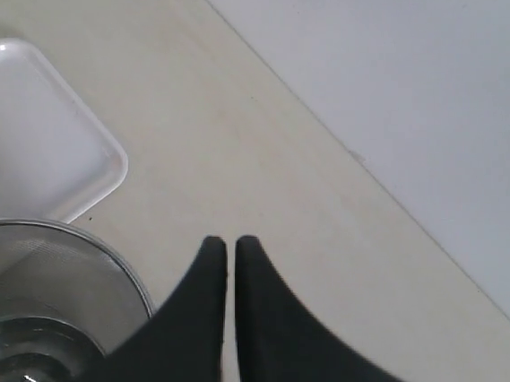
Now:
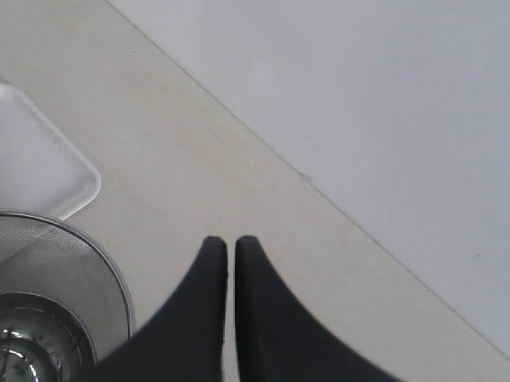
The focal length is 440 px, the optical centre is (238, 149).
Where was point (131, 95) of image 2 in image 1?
[161, 54]
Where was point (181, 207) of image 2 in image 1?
[215, 194]
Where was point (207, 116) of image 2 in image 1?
[248, 80]
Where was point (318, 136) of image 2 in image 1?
[378, 118]
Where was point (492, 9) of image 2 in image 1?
out of view
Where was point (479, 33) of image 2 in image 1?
out of view
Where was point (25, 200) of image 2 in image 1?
[43, 185]
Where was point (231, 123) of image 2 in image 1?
[275, 89]
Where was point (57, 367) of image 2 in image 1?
out of view
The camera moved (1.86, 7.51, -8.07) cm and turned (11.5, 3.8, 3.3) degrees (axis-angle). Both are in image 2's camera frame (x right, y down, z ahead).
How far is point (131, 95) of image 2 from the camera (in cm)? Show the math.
Match in image 1: (161, 54)
Lens distortion: small
With the camera's turn undone = (161, 54) rotated by (-11.5, -3.8, -3.3) degrees = (130, 148)
Disparity in y = 148 - 95 = 53 px
Pixels from centre = 148 - 149 = -1 px
Depth = (focal length * move down - pixels from centre * move ahead) / disparity = (440 * 7.51 - (-1) * (-8.07)) / 53 = (3304.4 - 8.07) / 53 = 3296.33 / 53 = 62.2 cm
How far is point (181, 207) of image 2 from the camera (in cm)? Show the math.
Match in image 1: (215, 194)
Lens distortion: small
With the camera's turn undone = (215, 194) rotated by (-11.5, -3.8, -3.3) degrees = (189, 289)
Disparity in y = 289 - 207 = 82 px
Pixels from centre = 289 - 149 = 140 px
Depth = (focal length * move down - pixels from centre * move ahead) / disparity = (440 * 7.51 - 140 * (-8.07)) / 82 = (3304.4 - (-1129.8)) / 82 = 4434.2 / 82 = 54.1 cm
